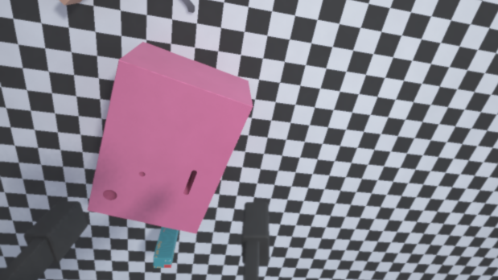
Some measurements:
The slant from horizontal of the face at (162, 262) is 1 degree.
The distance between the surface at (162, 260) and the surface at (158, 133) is 5.5 inches.
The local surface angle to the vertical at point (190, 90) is 89 degrees.
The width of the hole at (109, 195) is 0.5 inches.
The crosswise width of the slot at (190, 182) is 0.2 inches.
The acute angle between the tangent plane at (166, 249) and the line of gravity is 0 degrees.
